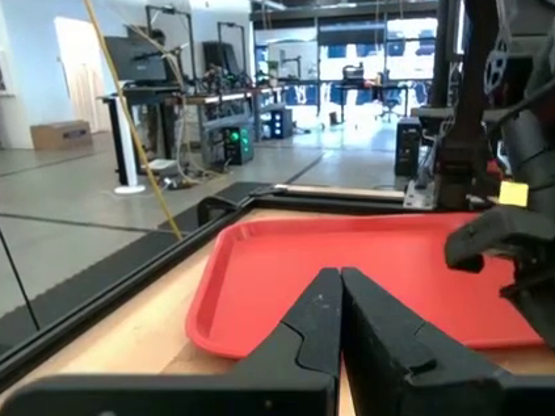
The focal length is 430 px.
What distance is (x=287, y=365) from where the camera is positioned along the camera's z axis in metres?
0.06

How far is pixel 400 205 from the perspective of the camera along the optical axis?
2.481ft

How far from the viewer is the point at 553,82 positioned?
0.24m

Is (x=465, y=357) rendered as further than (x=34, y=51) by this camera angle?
No

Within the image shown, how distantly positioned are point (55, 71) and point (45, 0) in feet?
2.67

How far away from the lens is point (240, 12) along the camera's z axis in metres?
5.16

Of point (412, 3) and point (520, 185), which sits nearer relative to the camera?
point (520, 185)

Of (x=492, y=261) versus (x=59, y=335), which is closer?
(x=59, y=335)

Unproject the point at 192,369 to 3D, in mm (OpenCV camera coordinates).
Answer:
(-74, 141, 369)

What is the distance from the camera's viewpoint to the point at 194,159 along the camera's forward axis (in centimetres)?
457.5

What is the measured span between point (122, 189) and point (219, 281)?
3.68 meters

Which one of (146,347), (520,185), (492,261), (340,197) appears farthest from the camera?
(340,197)

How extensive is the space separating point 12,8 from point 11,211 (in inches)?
119.38

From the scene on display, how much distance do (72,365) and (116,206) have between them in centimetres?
328.5

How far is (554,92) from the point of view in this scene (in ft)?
0.80

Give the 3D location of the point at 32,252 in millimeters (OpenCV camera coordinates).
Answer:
(-1512, 278, 2689)

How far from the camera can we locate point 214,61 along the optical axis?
4.63 metres

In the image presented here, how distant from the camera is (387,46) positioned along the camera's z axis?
15.615 feet

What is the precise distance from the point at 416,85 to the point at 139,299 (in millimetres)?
4850

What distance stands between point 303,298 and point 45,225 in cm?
354.0

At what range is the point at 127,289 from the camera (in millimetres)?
500

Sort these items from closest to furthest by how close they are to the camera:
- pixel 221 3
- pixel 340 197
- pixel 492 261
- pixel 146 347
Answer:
pixel 146 347
pixel 492 261
pixel 340 197
pixel 221 3

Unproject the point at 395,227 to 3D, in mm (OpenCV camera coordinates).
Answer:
(184, 31, 652)
